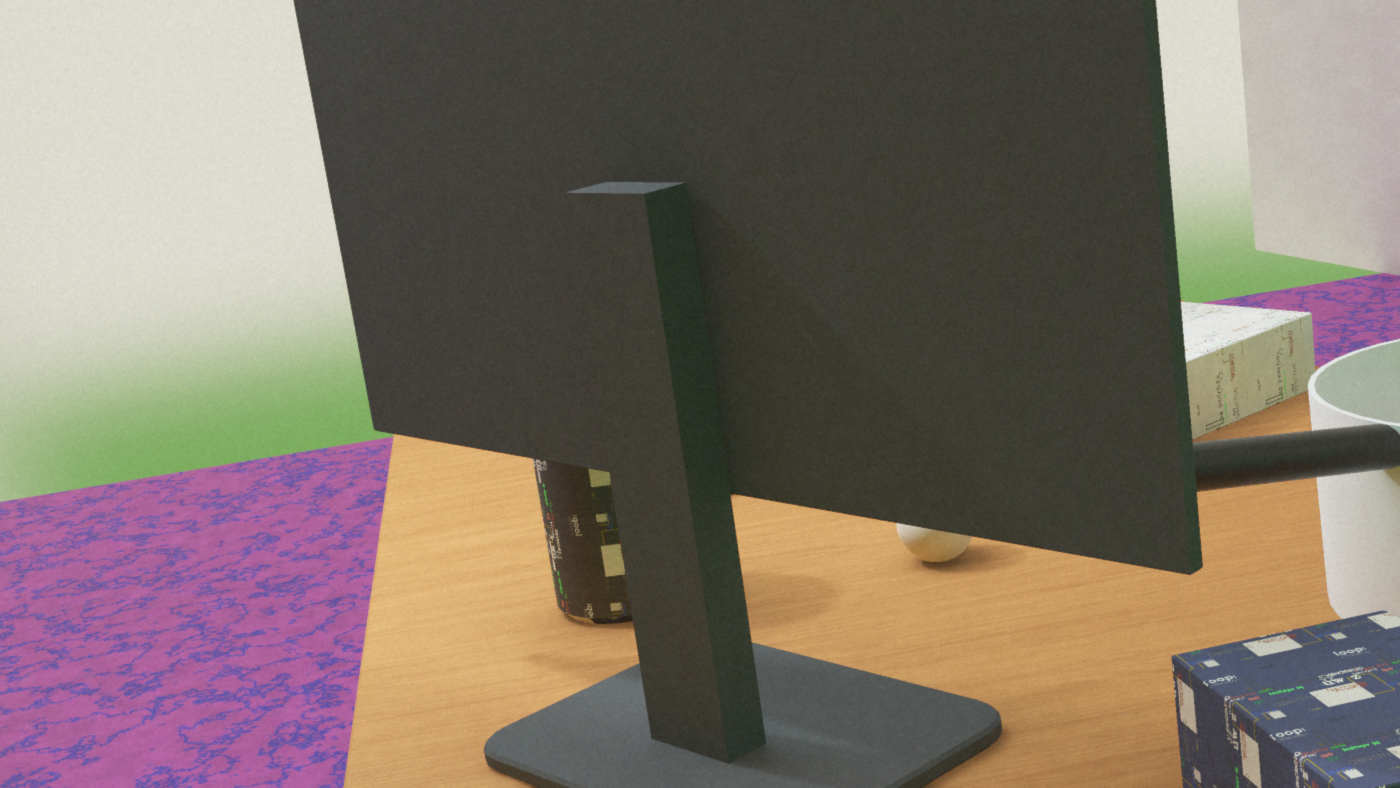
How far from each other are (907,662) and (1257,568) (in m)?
0.214

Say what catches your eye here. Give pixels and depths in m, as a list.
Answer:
- monitor (770, 316): 0.842 m

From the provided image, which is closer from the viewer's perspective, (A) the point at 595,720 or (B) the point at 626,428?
(B) the point at 626,428

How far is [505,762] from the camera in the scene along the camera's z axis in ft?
3.104

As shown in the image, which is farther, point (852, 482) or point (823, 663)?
point (823, 663)

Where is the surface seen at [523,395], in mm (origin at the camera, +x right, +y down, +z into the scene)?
(-90, 1, 994)

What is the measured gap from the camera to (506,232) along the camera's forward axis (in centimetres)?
96.7

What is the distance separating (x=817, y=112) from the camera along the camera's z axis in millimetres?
789

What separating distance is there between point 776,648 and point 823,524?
23.4 centimetres

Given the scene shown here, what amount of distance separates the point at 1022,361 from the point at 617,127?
23.9 cm

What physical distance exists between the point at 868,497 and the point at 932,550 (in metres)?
0.325

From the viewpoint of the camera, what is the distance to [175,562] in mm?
4658

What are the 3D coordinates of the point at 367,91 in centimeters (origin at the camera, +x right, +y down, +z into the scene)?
(-17.6, -16.0, 102.4)

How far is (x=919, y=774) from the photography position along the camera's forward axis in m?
0.870

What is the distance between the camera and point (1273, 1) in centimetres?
603.6

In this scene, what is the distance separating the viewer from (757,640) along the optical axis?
3.540ft

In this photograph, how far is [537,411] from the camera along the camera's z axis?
3.243 ft

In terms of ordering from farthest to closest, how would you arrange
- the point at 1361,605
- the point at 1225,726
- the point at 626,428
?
the point at 1361,605 > the point at 626,428 > the point at 1225,726
